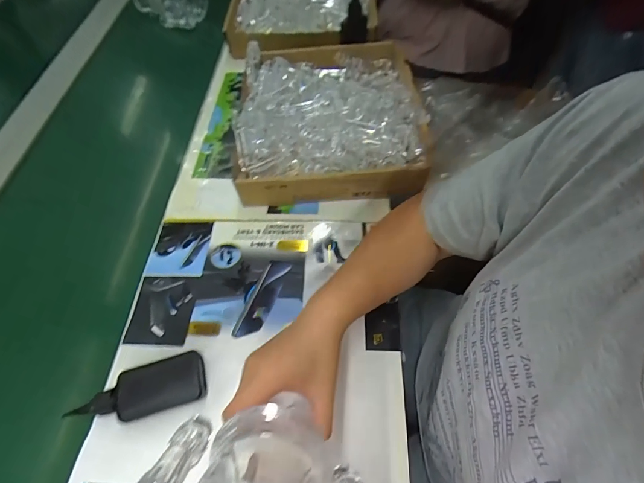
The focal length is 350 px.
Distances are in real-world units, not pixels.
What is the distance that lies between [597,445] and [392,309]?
231 millimetres

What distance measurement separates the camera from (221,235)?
19.77 inches

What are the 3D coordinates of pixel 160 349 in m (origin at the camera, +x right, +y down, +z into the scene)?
(-0.192, 0.128, 0.412)

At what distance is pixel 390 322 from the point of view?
1.366 feet

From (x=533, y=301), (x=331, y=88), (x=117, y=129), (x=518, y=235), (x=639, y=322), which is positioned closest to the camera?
(x=639, y=322)

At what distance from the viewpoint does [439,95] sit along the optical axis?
71.1 centimetres

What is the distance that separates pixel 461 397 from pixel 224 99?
625 millimetres

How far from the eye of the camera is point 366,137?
1.593 ft

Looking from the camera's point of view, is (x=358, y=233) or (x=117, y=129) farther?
(x=117, y=129)

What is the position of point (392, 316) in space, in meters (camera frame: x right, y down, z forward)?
(0.085, 0.090, 0.419)

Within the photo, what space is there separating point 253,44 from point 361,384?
576mm

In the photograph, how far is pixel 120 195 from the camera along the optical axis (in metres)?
1.20

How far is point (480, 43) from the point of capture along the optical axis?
0.84 meters

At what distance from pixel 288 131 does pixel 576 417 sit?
1.483ft

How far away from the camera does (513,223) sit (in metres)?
0.30

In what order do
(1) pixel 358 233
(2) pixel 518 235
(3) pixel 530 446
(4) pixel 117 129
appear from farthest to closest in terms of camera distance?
(4) pixel 117 129 → (1) pixel 358 233 → (2) pixel 518 235 → (3) pixel 530 446

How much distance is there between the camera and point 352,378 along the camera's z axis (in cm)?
39.1

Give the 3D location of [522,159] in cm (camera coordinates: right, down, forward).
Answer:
(16.4, -6.7, 28.5)

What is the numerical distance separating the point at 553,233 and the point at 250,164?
1.328 feet

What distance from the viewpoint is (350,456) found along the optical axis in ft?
1.16

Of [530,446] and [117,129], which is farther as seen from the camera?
[117,129]

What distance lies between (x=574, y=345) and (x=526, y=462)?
8.9 centimetres

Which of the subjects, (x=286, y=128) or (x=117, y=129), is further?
(x=117, y=129)
